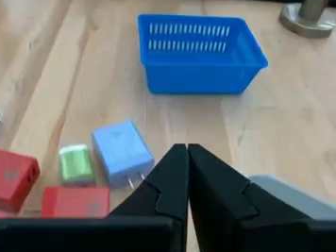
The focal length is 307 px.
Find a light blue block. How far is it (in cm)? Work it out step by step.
Location: (122, 150)
Edges: (101, 163), (146, 144)
Apparent span = sqrt((146 - 101)^2 + (163 - 144)^2) = 49 px
True span: about 4.6 cm
Distance = focal length * true span / apparent span = 307 * 4.6 / 49 = 28.8 cm
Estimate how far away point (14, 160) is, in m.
0.272
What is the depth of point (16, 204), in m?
0.260
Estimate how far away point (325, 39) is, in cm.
52.5
